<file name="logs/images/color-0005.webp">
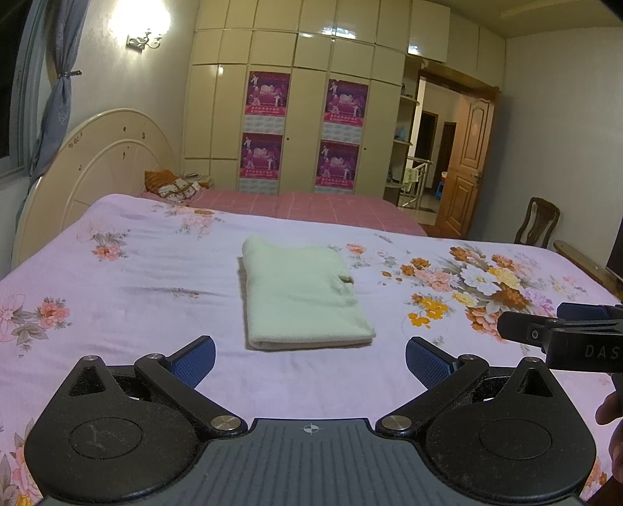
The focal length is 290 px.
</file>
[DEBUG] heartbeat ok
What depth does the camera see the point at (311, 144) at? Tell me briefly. The point at (311, 144) sits about 2.61 m away.
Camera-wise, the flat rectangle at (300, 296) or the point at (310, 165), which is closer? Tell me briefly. It's the flat rectangle at (300, 296).
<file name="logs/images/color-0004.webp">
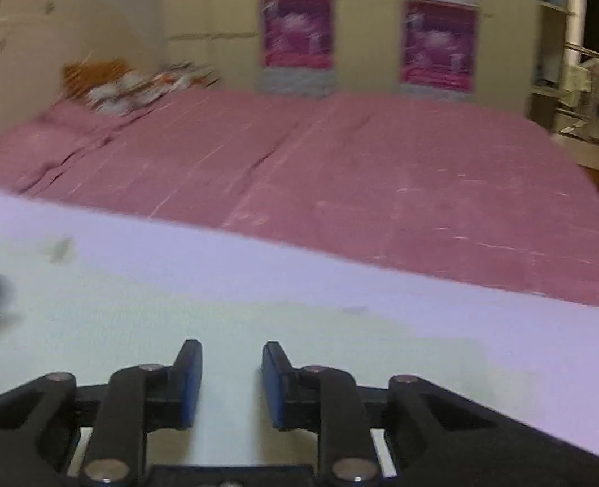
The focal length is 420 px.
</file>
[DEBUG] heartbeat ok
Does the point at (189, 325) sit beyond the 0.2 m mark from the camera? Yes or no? no
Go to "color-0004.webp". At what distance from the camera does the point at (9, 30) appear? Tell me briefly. Its depth is about 1.07 m.
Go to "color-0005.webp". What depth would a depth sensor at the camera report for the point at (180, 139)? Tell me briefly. Around 2.34 m.
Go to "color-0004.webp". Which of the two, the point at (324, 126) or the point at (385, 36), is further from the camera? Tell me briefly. The point at (385, 36) is farther.
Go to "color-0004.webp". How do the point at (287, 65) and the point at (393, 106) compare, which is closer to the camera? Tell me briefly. The nearer one is the point at (393, 106).
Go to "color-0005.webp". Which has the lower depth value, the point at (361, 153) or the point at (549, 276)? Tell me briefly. Pretty sure it's the point at (549, 276).
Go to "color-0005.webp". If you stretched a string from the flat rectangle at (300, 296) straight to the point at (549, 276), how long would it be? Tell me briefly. 0.88 m or so.
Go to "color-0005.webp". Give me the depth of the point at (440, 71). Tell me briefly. It's 2.48 m away.
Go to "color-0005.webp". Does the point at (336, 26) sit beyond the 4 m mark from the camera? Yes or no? no
